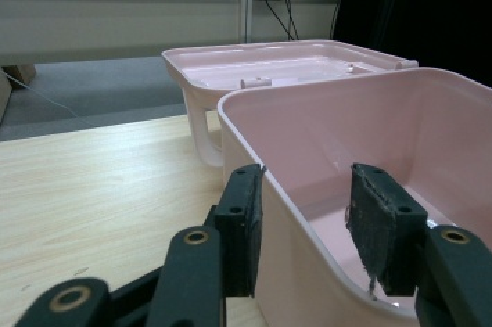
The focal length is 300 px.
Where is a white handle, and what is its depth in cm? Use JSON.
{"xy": [208, 150], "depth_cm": 27.1}
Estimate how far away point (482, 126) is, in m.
0.241
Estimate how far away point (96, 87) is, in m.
1.755
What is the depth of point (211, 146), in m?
0.271
